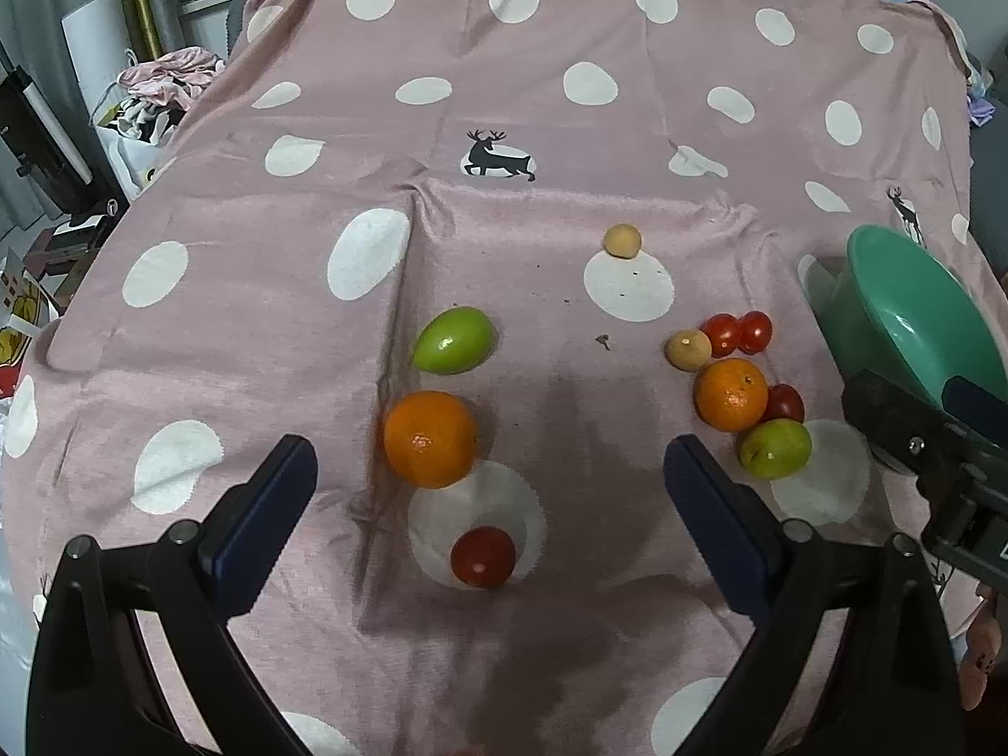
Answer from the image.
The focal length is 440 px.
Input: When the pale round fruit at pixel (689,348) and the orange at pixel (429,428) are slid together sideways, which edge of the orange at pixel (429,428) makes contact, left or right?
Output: right
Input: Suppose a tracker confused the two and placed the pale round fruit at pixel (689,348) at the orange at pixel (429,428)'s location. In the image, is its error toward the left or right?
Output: left
